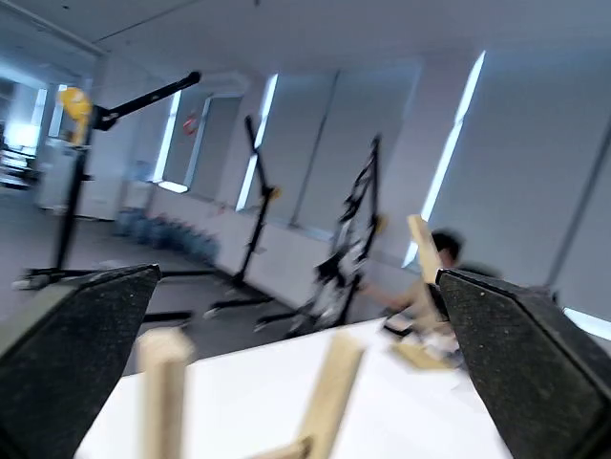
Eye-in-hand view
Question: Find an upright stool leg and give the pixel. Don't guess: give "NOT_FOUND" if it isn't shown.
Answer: (x=165, y=383)

